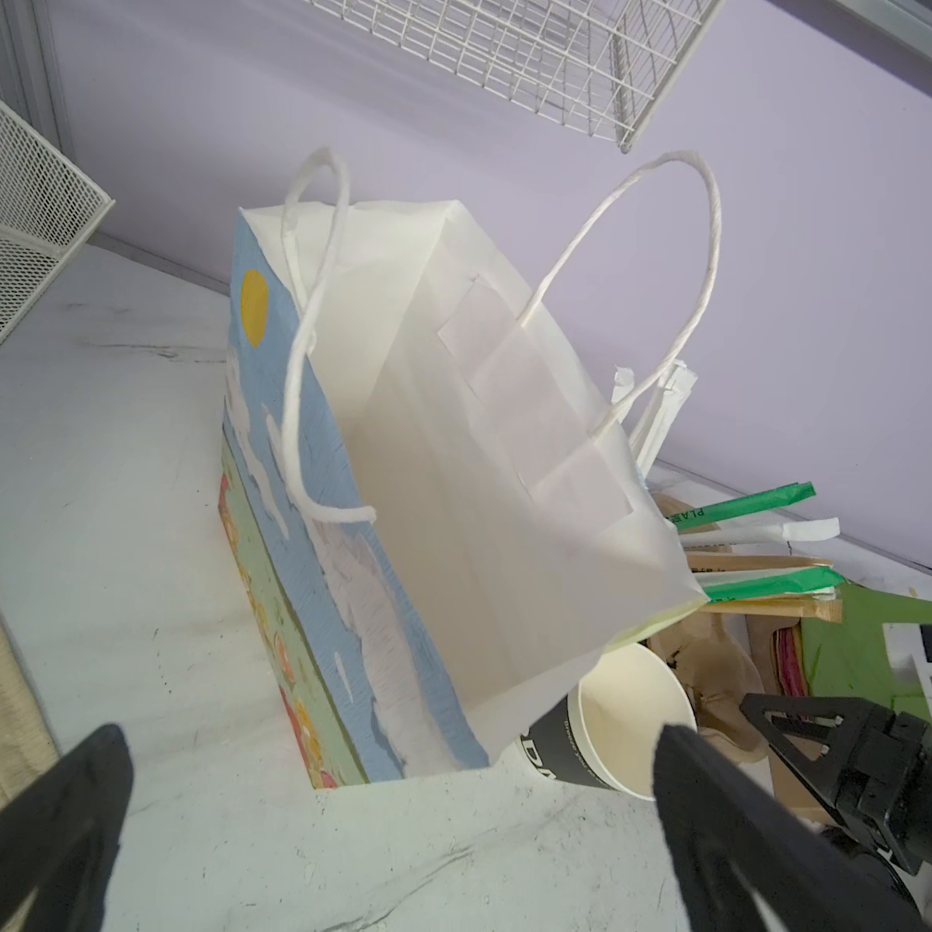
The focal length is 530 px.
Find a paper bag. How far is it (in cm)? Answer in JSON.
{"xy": [421, 409], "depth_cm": 33.7}
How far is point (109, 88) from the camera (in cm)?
43.5
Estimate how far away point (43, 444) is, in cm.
41.1
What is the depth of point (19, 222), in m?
0.330
